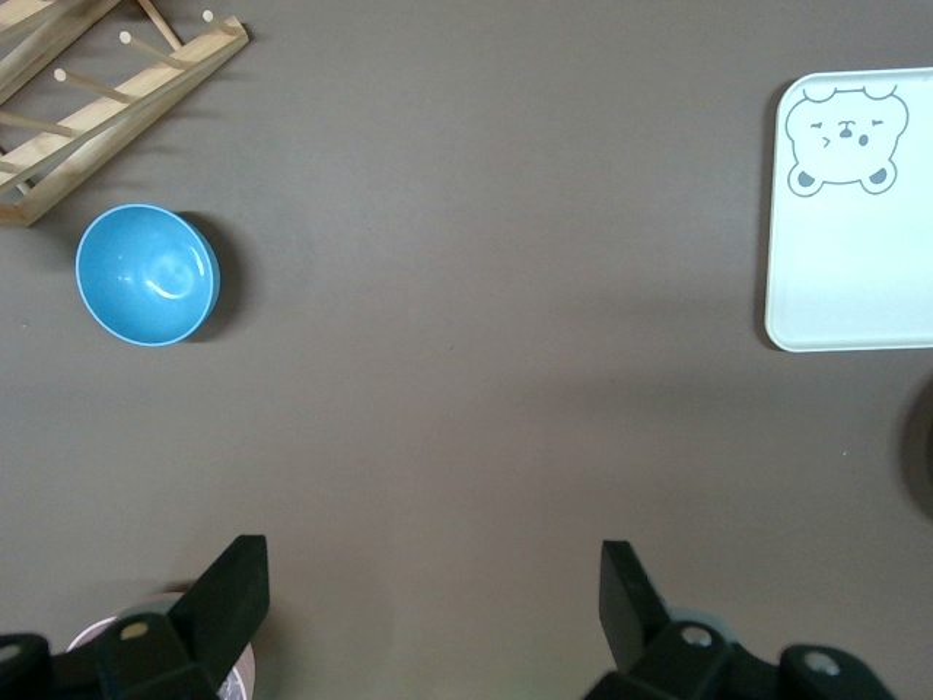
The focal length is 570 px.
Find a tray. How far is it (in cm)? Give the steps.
Position in the image: (850, 254)
Edges: (849, 73), (849, 349)
Apparent span = 349 - 73 = 276 px
Physical span ≈ 26.7 cm
Distance from the camera = focal length × physical span / apparent span = 570 × 26.7 / 276 = 55.1 cm
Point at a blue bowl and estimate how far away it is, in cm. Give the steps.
Position in the image: (147, 270)
Edges: (98, 321), (193, 227)
Apparent span = √((193 - 98)² + (321 - 227)²) = 134 px
Physical span ≈ 13.3 cm
Distance from the camera = focal length × physical span / apparent span = 570 × 13.3 / 134 = 56.6 cm
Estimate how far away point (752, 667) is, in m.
0.103
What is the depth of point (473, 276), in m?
0.578
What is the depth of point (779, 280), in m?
0.569
